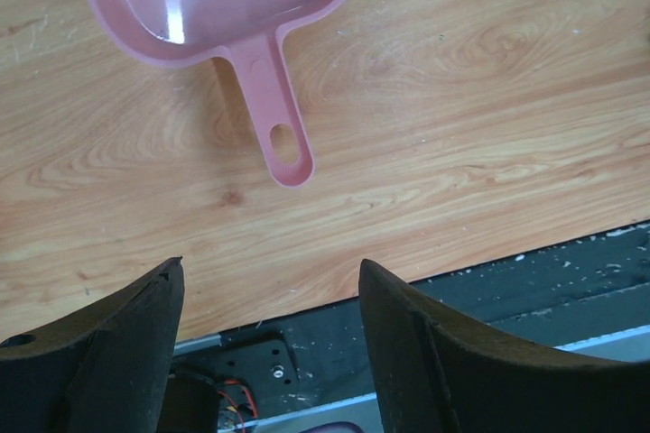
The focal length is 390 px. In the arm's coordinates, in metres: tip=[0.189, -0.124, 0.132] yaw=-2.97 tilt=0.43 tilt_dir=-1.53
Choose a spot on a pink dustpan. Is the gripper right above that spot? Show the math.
Pink dustpan: at (175, 33)
Spot straight below the gripper: (260, 161)
Gap right in the image: about -0.048 m
Gap up in the image: about 0.077 m
Image right, in the arm's axes = (cos(yaw), sin(yaw)) = (cos(-2.97), sin(-2.97)) = (-0.985, -0.171)
Image up, in the arm's axes = (-sin(yaw), cos(yaw)) = (0.171, -0.985)
Move = gap right * image right + gap up * image up = -0.048 * (-0.985, -0.171) + 0.077 * (0.171, -0.985) = (0.060, -0.068) m
Target = tip + move = (0.189, -0.124) + (0.060, -0.068) = (0.249, -0.192) m
Distance to move = sqrt(0.060^2 + (-0.068)^2) = 0.091 m
Lined up (within 0.02 m)? 0.091 >= 0.02, so no
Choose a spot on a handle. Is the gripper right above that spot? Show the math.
Handle: at (257, 59)
Spot straight below the gripper: (260, 161)
Gap right in the image: about -0.003 m
Gap up in the image: about 0.066 m
Image right, in the arm's axes = (cos(yaw), sin(yaw)) = (cos(-2.97), sin(-2.97)) = (-0.985, -0.171)
Image up, in the arm's axes = (-sin(yaw), cos(yaw)) = (0.171, -0.985)
Move = gap right * image right + gap up * image up = -0.003 * (-0.985, -0.171) + 0.066 * (0.171, -0.985) = (0.014, -0.064) m
Target = tip + move = (0.189, -0.124) + (0.014, -0.064) = (0.203, -0.188) m
Distance to move = sqrt(0.014^2 + (-0.064)^2) = 0.066 m
Lined up (within 0.02 m)? 0.066 >= 0.02, so no
